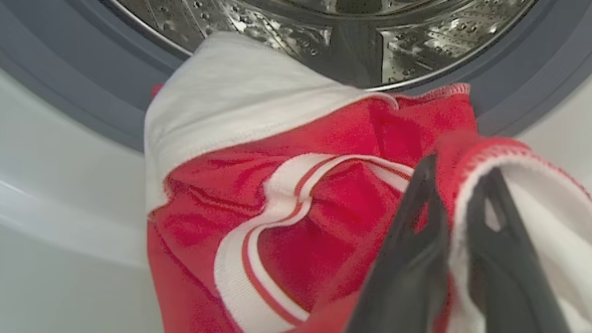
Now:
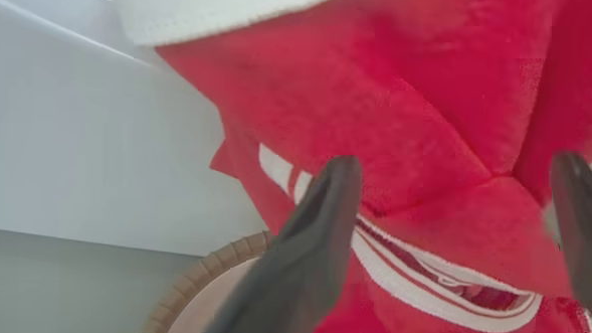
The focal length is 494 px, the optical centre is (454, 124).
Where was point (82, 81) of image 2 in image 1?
[101, 273]
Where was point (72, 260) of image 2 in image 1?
out of view
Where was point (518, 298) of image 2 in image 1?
out of view
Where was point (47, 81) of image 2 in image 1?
[77, 275]
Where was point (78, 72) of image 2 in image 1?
[100, 268]
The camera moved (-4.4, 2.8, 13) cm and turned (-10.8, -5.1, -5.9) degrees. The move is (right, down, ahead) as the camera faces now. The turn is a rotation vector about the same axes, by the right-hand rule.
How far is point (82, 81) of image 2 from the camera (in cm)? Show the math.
Same point in image 1: (101, 273)
Lens distortion: too large to triangulate
Depth by eye ~ 19.3 cm
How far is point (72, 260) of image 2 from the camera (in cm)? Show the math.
Same point in image 1: out of view, so can't triangulate
Depth by eye ~ 35.4 cm
